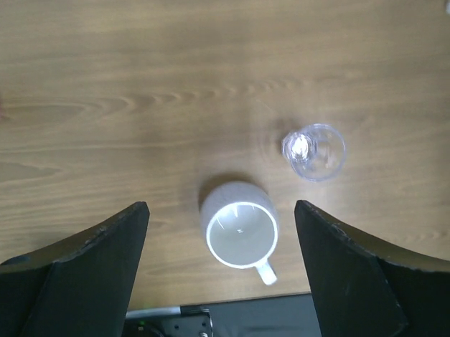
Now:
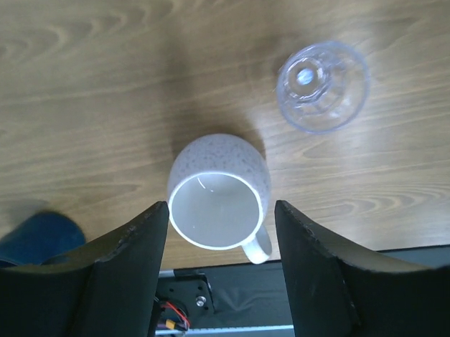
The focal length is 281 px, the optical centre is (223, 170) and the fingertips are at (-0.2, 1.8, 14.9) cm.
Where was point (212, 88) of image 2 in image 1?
[235, 150]
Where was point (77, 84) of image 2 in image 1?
[132, 138]
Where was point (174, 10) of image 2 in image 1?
[215, 97]
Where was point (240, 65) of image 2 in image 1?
[256, 136]
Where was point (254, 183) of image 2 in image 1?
[272, 213]
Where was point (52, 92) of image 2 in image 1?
[111, 142]
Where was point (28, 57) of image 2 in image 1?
[99, 115]
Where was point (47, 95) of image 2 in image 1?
[106, 144]
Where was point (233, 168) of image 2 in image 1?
[259, 201]
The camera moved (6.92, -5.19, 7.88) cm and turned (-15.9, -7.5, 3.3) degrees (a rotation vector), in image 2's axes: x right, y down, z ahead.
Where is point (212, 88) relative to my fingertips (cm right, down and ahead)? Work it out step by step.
Same point in image 1: (235, 150)
Lens distortion: small
With the camera's turn undone = (235, 150) rotated by (15.9, 7.5, -3.3) degrees = (271, 65)
Disparity in x = 271 - 212 = 59 px
Pixels from centre = 271 - 223 = 48 px
Depth = (focal length * move right - pixels from centre * move ahead) / disparity = (281 * 6.92 - 48 * 7.88) / 59 = (1944.52 - 378.24) / 59 = 1566.28 / 59 = 26.5 cm
Right of the camera = (x - centre x) * depth / focal length = (212 - 223) * 26.5 / 281 = -1.0 cm
Down from the camera = (y - centre y) * depth / focal length = (88 - 170) * 26.5 / 281 = -7.7 cm
Offset = (right, down, depth) - fingertips = (-1.0, -7.7, 26.5) - (-0.2, 1.8, 14.9) = (-0.8, -9.5, 11.6) cm
Between the fingers? no
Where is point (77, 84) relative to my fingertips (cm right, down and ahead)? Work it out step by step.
Same point in image 1: (132, 138)
Lens distortion: small
With the camera's turn undone = (132, 138) rotated by (15.9, 7.5, -3.3) degrees = (162, 61)
Disparity in x = 162 - 77 = 85 px
Pixels from centre = 162 - 223 = -61 px
Depth = (focal length * move right - pixels from centre * move ahead) / disparity = (281 * 6.92 - (-61) * 7.88) / 85 = (1944.52 - (-480.68)) / 85 = 2425.2 / 85 = 28.5 cm
Right of the camera ~ -15.0 cm
Down from the camera ~ -8.9 cm
Offset = (right, down, depth) - fingertips = (-15.0, -8.9, 28.5) - (-0.2, 1.8, 14.9) = (-14.8, -10.7, 13.6) cm
Between the fingers? no
